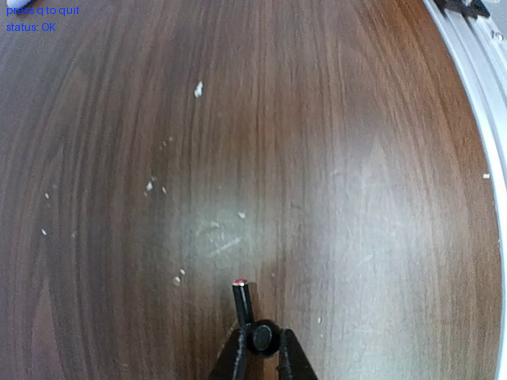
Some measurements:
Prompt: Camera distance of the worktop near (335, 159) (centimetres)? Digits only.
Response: 13.4

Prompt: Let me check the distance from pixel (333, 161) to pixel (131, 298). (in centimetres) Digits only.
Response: 12.1

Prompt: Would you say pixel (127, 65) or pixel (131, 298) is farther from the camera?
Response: pixel (127, 65)

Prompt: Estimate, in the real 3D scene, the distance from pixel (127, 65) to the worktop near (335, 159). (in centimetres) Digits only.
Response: 14.4

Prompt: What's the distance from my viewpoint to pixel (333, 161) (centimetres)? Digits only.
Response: 13.4

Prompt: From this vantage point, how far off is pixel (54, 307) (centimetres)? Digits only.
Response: 11.6

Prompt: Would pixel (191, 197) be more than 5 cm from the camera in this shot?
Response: Yes.

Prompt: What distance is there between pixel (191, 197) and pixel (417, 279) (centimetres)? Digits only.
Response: 12.1

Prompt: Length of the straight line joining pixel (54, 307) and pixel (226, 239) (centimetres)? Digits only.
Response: 10.8

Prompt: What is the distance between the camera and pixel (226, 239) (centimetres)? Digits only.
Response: 12.5

